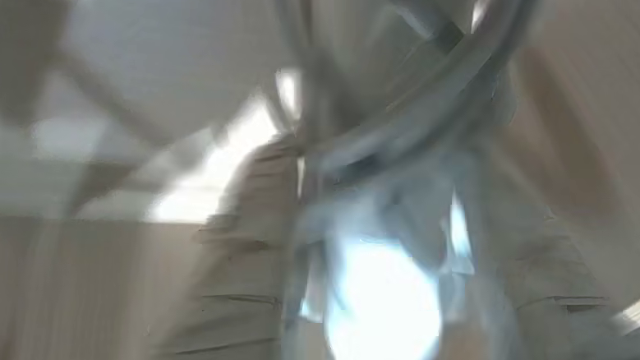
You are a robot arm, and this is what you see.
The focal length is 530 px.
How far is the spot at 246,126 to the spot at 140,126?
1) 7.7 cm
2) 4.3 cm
2

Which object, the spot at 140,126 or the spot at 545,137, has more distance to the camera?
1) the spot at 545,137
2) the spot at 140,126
2

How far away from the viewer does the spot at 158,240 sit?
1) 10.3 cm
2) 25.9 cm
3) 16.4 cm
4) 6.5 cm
2

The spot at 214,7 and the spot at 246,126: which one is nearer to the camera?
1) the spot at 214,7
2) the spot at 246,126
1

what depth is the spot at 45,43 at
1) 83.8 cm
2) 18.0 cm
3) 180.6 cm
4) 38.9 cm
2

